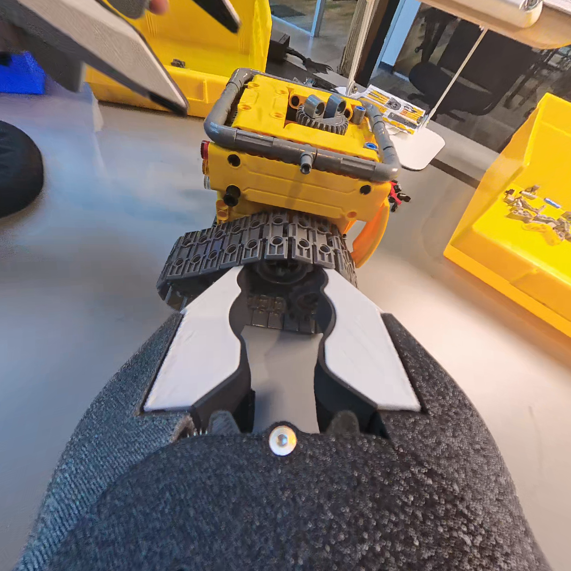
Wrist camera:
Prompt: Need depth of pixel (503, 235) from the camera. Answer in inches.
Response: Looks like 11.7 inches.

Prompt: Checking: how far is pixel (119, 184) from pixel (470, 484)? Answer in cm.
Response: Roughly 29.8 centimeters.

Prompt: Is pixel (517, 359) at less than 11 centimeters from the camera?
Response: nope

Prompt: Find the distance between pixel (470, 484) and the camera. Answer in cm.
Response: Its depth is about 4.9 centimeters.

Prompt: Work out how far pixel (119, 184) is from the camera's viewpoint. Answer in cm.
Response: The camera is 22.8 centimeters from pixel (119, 184).

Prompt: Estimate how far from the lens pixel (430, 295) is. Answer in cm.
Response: About 23.0 centimeters.

